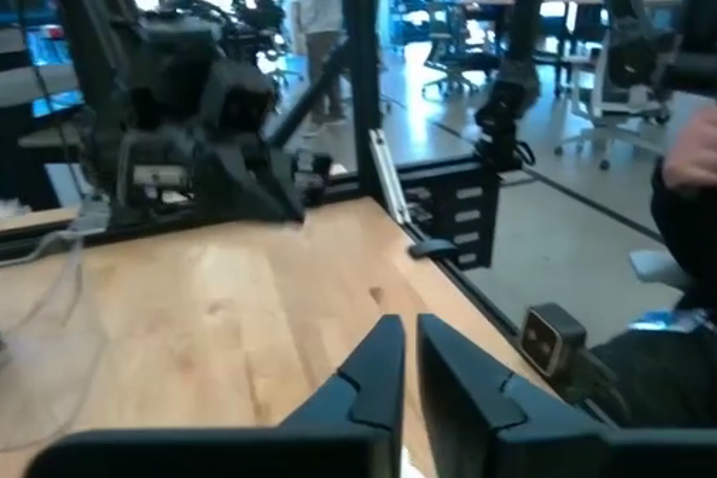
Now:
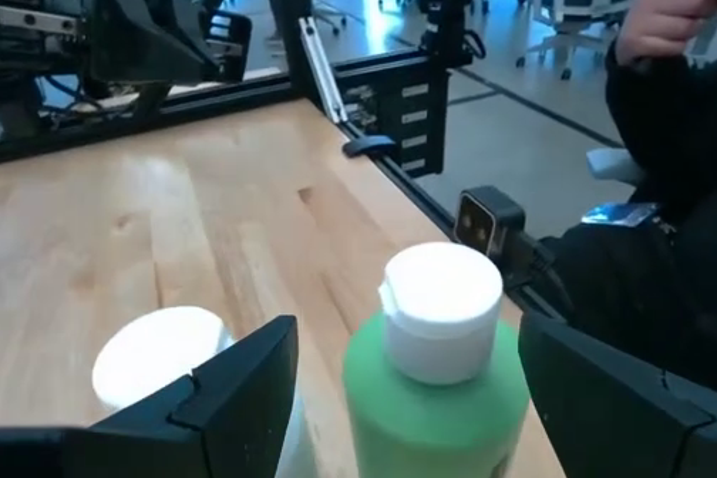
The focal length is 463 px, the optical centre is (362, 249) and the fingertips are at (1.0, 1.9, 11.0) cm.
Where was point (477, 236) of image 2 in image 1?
[541, 349]
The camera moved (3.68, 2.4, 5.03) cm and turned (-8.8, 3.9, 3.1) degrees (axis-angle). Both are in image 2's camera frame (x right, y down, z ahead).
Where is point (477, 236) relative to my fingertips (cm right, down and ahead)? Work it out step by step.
Same point in image 1: (541, 349)
Lens distortion: small
With the camera's turn undone = (541, 349) rotated by (8.8, -3.9, -3.1) degrees = (506, 266)
Parallax in y = 266 - 236 = 30 px
Pixels from centre = 266 - 249 = 17 px
Depth = (focal length * move down - pixels from centre * move ahead) / parallax = (463 * 2.4 - 17 * 5.03) / 30 = (1111.2 - 85.51) / 30 = 1025.69 / 30 = 34.2 cm
Right of the camera = (x - centre x) * depth / focal length = (477 - 362) * 34.2 / 463 = 8.5 cm
Down from the camera = (y - centre y) * depth / focal length = (236 - 249) * 34.2 / 463 = -1.0 cm
Offset = (right, down, depth) - fingertips = (8.5, -1.0, 34.2) - (1.0, 1.9, 11.0) = (7.5, -2.9, 23.2) cm
Between the fingers? no
